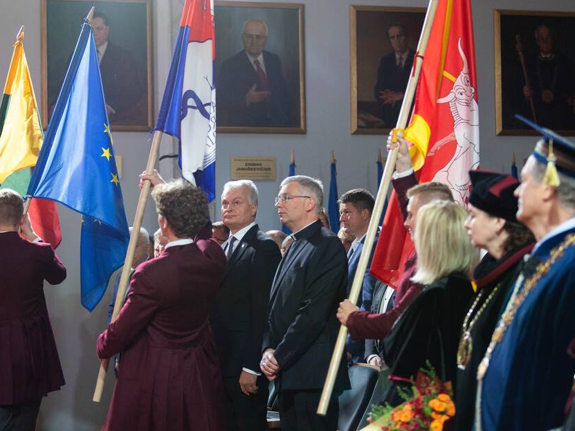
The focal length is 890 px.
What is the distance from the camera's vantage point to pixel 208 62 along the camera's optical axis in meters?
5.97

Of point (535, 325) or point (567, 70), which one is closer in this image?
point (535, 325)

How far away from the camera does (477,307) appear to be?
3.24 metres

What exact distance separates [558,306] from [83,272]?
3623 millimetres

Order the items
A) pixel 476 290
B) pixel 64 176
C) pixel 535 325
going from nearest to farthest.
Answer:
pixel 535 325 < pixel 476 290 < pixel 64 176

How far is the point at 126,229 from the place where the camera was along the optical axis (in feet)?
18.9

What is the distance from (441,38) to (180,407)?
2.47 meters

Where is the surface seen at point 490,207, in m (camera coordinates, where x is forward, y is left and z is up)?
(3.21, -0.73, 0.03)

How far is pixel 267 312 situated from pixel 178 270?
41.6 inches

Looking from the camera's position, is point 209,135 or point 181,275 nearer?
point 181,275

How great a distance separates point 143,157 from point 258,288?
3949 mm

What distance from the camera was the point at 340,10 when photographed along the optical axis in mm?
9444

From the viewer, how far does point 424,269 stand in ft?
11.6

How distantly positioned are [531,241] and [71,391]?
652 cm

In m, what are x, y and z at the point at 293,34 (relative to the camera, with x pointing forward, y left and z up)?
(9.33, -0.06, 1.89)

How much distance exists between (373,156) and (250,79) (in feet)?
5.05

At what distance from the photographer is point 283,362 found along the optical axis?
4878 mm

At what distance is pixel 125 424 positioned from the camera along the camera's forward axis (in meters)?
4.50

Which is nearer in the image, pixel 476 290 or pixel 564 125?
pixel 476 290

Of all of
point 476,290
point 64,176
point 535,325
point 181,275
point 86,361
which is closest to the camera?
point 535,325

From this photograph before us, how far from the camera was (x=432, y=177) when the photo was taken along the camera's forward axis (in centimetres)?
490

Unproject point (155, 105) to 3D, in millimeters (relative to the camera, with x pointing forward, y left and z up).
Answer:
(9013, 1339, 1114)

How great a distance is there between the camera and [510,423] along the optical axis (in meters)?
2.78
